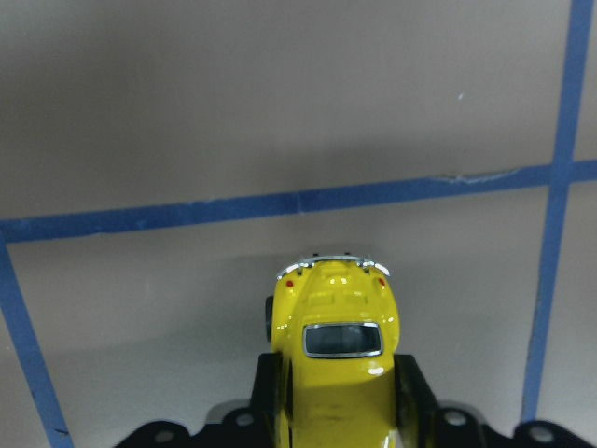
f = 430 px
[request] How far is pixel (456, 96) from me, looking through this camera?
[reply] about 6.7 inches
[request] How far back from the lens is pixel (581, 120)?
[reply] about 7.1 inches
[request] Tell me the distance from the viewpoint to pixel (9, 308).
[reply] about 7.0 inches
[request] Guess how far pixel (221, 58) is from the lens.
[reply] about 6.1 inches
[request] What's the depth to pixel (70, 289)?
[reply] about 7.0 inches
[request] Could you estimate how far pixel (576, 359) is from the camera?
[reply] about 8.9 inches
[request] distance camera pixel (284, 421)
[reply] about 5.5 inches
